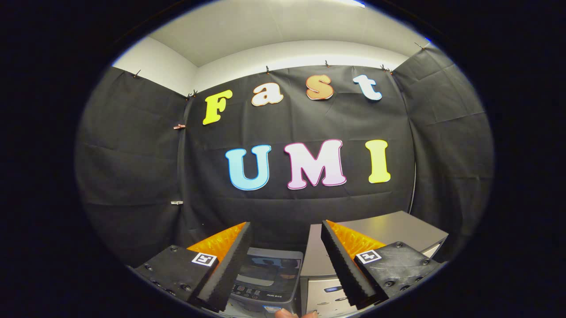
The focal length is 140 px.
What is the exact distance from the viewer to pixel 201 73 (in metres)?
1.371

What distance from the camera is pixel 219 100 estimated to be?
3.356ft

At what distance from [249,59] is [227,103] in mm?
904

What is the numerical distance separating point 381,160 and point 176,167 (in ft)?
4.973

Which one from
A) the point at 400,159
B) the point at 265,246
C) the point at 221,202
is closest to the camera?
the point at 400,159

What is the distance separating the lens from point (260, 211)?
2.796 ft

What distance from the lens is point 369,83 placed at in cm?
80.7

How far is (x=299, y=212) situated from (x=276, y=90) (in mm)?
973

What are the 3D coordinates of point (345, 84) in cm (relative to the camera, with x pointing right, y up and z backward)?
(43.3, 68.5, -85.0)

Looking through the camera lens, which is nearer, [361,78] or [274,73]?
[361,78]

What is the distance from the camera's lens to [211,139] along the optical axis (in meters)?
0.975

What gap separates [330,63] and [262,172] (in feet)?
3.955

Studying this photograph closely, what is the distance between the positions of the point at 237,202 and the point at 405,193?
1121 mm

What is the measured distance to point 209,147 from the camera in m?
0.970

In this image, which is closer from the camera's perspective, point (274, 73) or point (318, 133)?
point (318, 133)

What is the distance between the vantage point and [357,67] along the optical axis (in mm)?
845

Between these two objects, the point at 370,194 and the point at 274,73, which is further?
the point at 274,73

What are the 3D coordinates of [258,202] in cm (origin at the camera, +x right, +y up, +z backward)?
(-17.5, -26.7, -86.0)

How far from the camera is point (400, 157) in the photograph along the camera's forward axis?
723mm

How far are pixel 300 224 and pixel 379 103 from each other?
108.0 cm

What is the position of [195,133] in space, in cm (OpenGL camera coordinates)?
(-77.5, 30.9, -101.7)

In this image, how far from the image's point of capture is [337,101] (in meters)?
0.849

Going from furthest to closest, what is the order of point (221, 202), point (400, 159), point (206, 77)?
point (206, 77)
point (221, 202)
point (400, 159)
